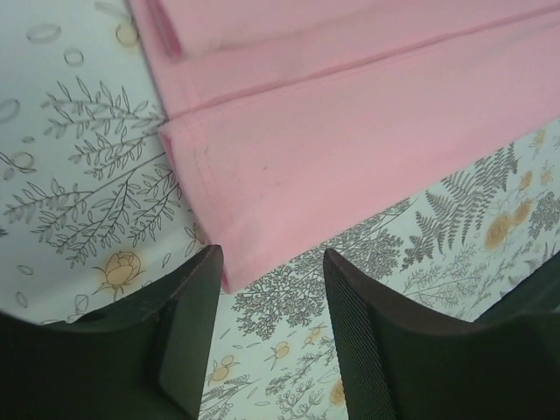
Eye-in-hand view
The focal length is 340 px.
the pink shirt at <350, 166> observed depth: 8.4 inches
the spot at <406, 31> depth from viewpoint: 7.9 inches
the spot at <38, 219> distance from the pink shirt at <350, 166>: 6.6 inches
camera-to-spot at <101, 114> distance: 5.6 inches
the spot at <542, 67> depth (from camera): 11.0 inches
the spot at <38, 219> distance from viewpoint: 5.7 inches
distance from the spot at <386, 142> to the spot at <406, 31>: 2.6 inches
the spot at <173, 364> depth value: 3.3 inches
